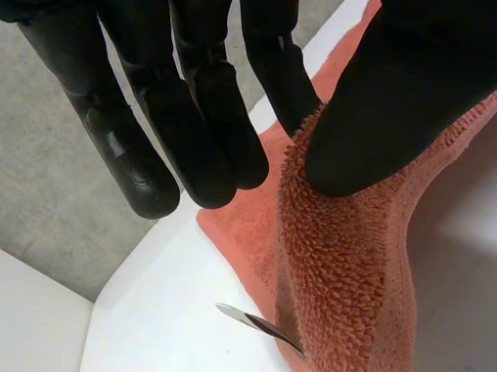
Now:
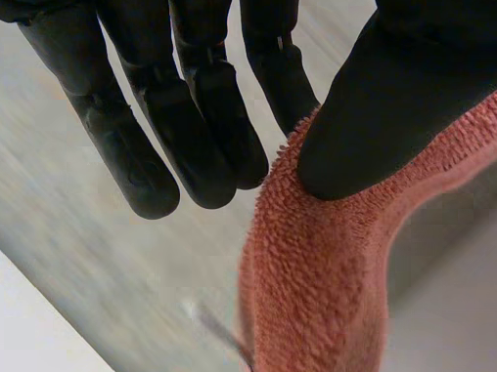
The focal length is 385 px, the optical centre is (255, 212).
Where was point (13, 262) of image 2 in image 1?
out of view
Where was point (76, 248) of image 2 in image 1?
out of view
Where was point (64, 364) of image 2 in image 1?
out of view
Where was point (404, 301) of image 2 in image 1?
hidden
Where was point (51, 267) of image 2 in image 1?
out of view
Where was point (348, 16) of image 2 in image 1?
out of view
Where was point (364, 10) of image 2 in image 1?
out of view
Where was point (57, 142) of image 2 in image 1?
out of view
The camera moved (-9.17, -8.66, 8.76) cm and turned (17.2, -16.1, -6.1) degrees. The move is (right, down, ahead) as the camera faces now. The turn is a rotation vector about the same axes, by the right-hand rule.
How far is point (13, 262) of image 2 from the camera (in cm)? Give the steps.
Match in image 1: out of view, so can't triangulate
Depth ≈ 58.3 cm
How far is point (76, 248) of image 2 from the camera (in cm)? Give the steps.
Match in image 1: out of view, so can't triangulate
Depth ≈ 57.9 cm
